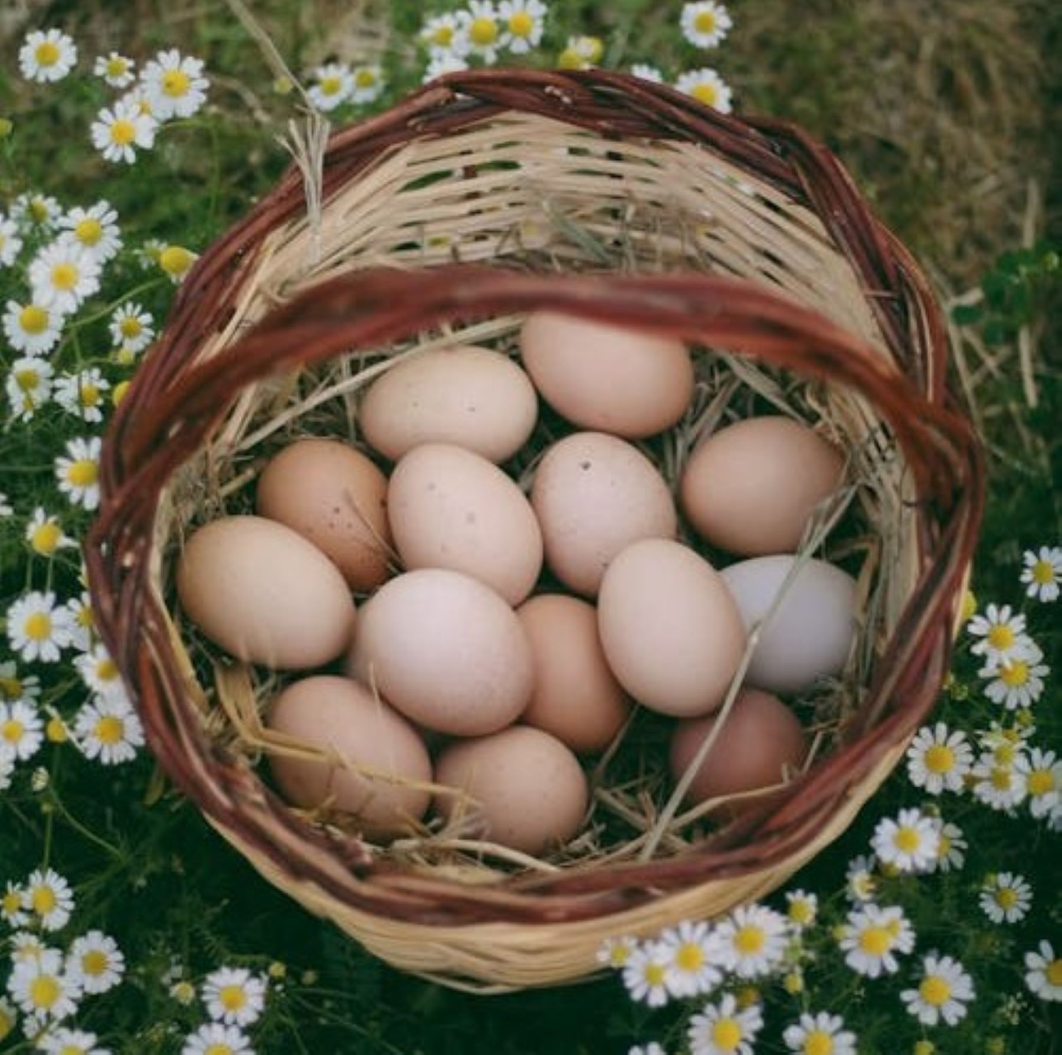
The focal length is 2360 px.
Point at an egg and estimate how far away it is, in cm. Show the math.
Pixel: (444, 653)
Edges: (363, 606), (527, 702)
Size in pixels = √((527 − 363)² + (702 − 606)²) = 190 px
Real size ≈ 6.1 cm
Depth = focal length × real size ÷ size in pixels = 2360 × 6.1 ÷ 190 = 75.8 cm
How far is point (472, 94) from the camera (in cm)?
79.0
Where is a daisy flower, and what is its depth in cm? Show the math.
Pixel: (752, 940)
Edges: (727, 969), (776, 911)
Size in pixels = √((776 − 727)² + (969 − 911)²) = 76 px
Real size ≈ 2.3 cm
Depth = focal length × real size ÷ size in pixels = 2360 × 2.3 ÷ 76 = 71.4 cm
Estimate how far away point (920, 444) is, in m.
0.684
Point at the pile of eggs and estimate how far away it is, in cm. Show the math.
Pixel: (527, 588)
Edges: (203, 630), (851, 577)
Size in pixels = √((851 − 203)² + (630 − 577)²) = 650 px
Real size ≈ 21.7 cm
Depth = focal length × real size ÷ size in pixels = 2360 × 21.7 ÷ 650 = 78.8 cm
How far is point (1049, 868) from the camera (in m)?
0.814
